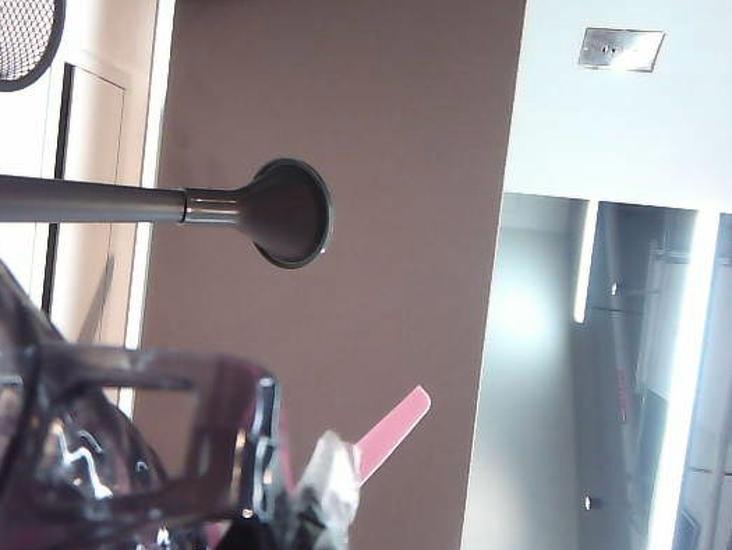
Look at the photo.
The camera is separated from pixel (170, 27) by 58.7 cm.
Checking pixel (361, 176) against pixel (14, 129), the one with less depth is pixel (14, 129).
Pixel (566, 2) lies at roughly 198.1 cm from the camera.
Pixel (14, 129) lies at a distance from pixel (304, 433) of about 34.3 cm.
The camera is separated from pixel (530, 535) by 378.9 cm.
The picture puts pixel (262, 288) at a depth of 58.3 cm.
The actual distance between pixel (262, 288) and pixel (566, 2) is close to 179.5 cm.
